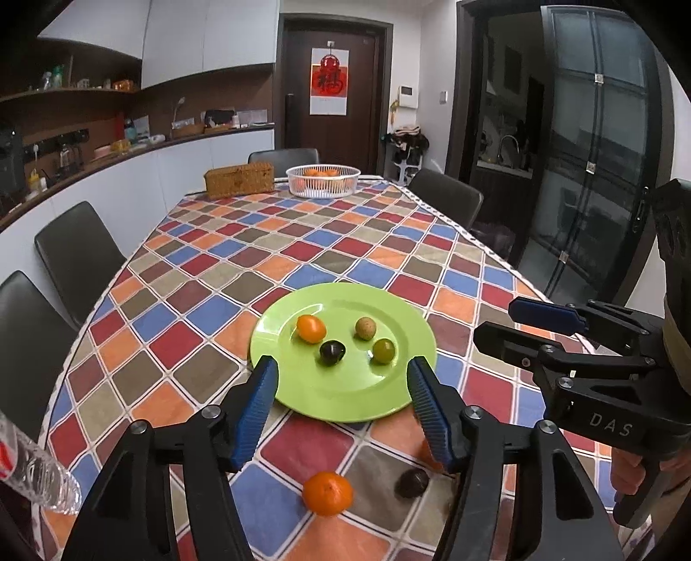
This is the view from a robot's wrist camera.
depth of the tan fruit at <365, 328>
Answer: 31.7 cm
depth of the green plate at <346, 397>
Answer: 25.3 cm
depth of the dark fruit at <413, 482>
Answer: 17.3 cm
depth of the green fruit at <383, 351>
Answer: 28.7 cm
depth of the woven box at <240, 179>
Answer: 82.3 cm
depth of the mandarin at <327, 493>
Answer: 15.7 cm
